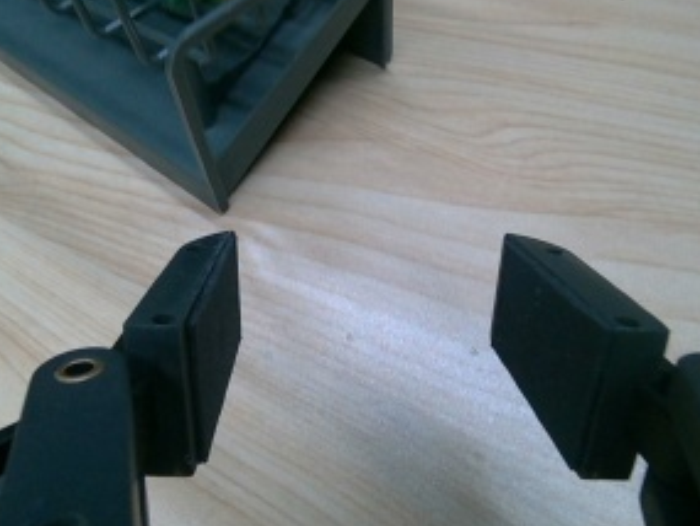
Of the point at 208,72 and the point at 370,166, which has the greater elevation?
point at 208,72
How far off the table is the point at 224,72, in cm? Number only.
2.9
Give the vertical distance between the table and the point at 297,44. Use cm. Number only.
3.3
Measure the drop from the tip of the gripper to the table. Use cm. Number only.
3.8
